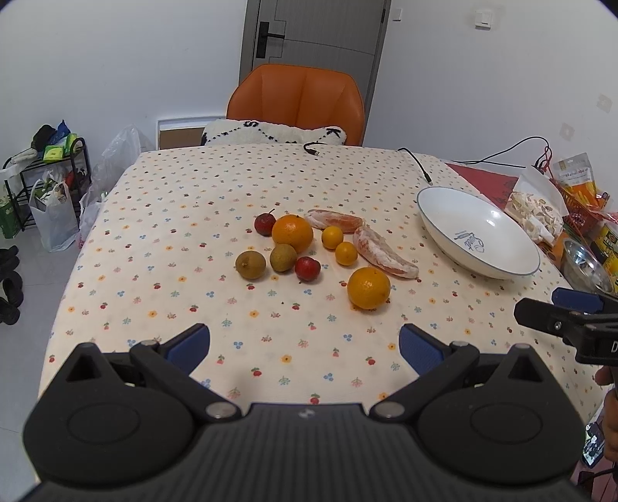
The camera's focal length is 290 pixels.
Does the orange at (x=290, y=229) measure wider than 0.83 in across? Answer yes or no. yes
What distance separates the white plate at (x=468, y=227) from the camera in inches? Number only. 15.6
